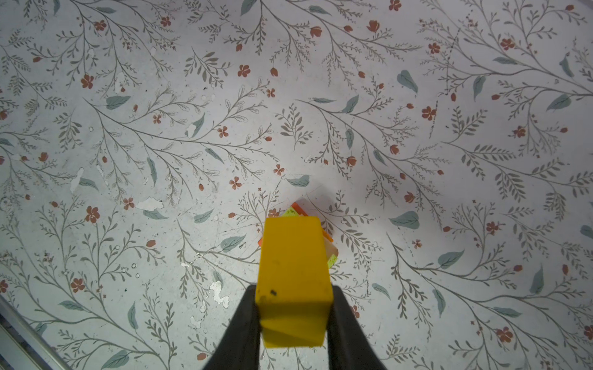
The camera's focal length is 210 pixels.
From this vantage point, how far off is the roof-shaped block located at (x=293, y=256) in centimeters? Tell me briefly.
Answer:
Estimated at 8.9 cm.
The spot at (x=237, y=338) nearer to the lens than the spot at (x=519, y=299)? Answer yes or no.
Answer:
yes
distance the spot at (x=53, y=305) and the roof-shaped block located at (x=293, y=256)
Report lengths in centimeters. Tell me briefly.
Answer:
Best guess: 33.7 cm.
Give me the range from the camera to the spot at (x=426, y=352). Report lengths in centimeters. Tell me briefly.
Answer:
Approximately 22.5 cm.
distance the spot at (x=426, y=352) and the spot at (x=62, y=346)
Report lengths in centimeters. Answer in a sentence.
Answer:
That's roughly 40.9 cm.
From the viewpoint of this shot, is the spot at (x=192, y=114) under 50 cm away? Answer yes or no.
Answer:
yes
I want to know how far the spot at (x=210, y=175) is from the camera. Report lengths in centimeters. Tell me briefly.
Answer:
About 25.4 cm from the camera.
